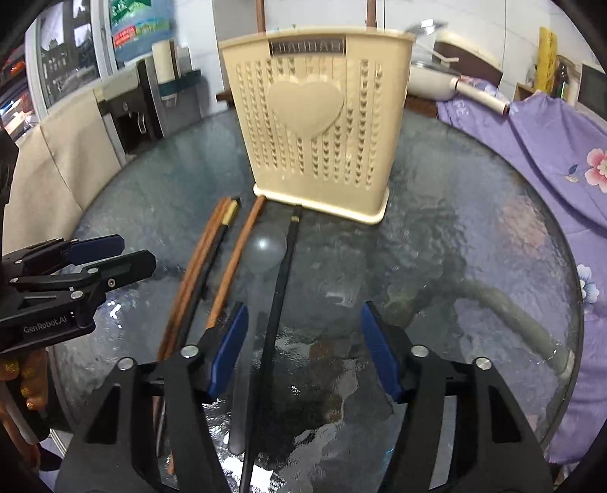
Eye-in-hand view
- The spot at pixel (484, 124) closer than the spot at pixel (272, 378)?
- No
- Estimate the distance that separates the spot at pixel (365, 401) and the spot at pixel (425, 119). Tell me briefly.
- Approximately 536 millimetres.
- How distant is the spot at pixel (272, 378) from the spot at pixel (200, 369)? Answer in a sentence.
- The distance is about 66 millimetres.
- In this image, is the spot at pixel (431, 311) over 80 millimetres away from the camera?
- Yes
